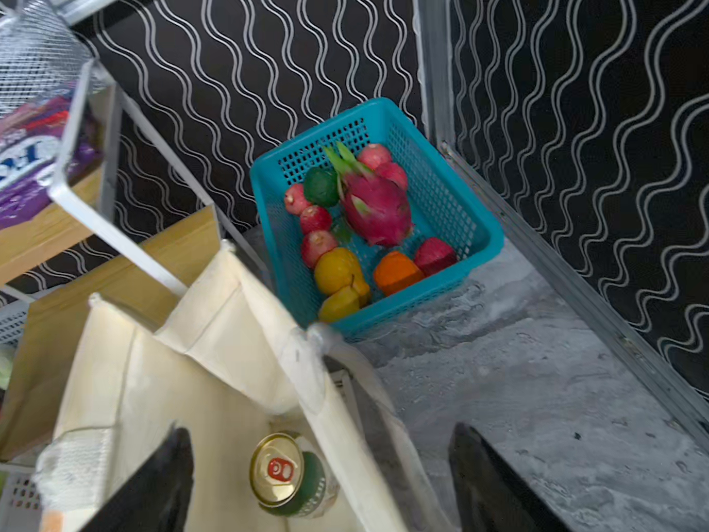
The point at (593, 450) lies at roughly 368 mm from the camera.
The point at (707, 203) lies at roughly 293 mm from the camera.
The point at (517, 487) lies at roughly 74 mm from the camera.
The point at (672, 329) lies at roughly 393 mm from the camera.
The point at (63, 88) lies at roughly 263 mm from the camera.
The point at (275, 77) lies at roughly 508 mm from the camera.
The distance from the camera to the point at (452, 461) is 99 mm.
